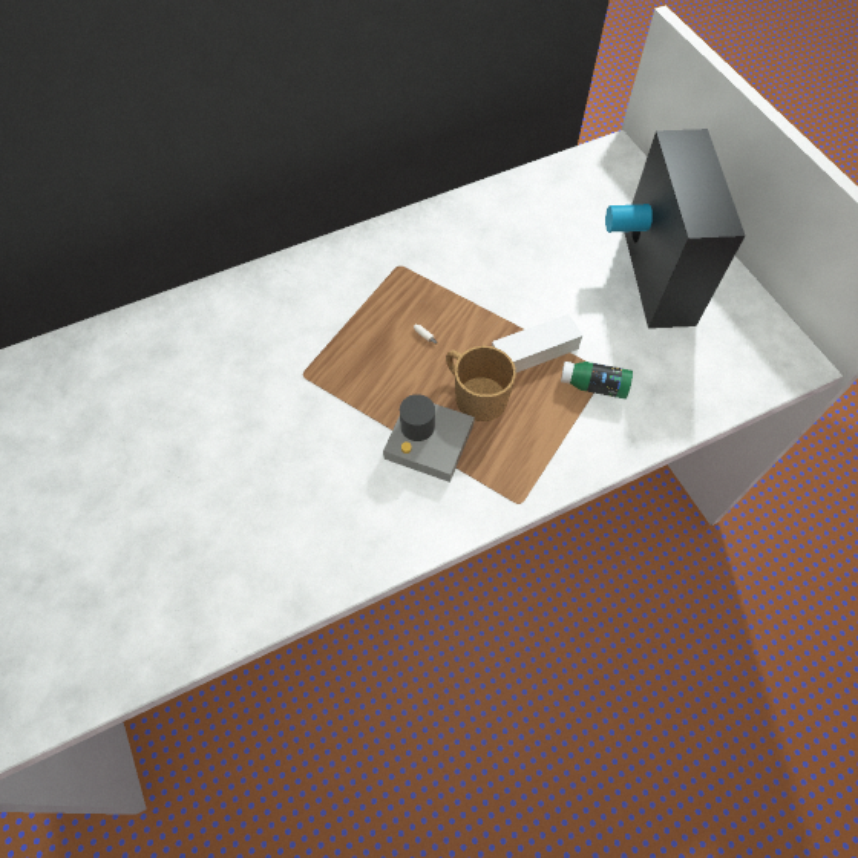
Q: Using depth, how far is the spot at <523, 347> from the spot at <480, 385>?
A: 0.08 m
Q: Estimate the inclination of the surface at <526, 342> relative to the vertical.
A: 90 degrees
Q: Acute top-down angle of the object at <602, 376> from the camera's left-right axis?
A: 14 degrees
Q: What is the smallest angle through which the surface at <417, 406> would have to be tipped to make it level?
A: 0 degrees
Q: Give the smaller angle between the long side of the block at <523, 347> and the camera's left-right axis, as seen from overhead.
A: 24 degrees
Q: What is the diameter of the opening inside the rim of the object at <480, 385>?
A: 0.08 m
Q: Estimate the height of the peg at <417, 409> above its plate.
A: 0.05 m
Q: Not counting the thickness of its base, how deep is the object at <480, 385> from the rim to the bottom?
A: 0.07 m
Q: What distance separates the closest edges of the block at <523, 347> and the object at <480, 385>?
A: 0.01 m
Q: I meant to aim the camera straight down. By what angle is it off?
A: 28 degrees
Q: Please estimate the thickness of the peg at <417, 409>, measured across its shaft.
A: 0.05 m
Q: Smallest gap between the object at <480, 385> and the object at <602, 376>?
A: 0.08 m
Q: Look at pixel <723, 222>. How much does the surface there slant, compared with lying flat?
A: 0 degrees
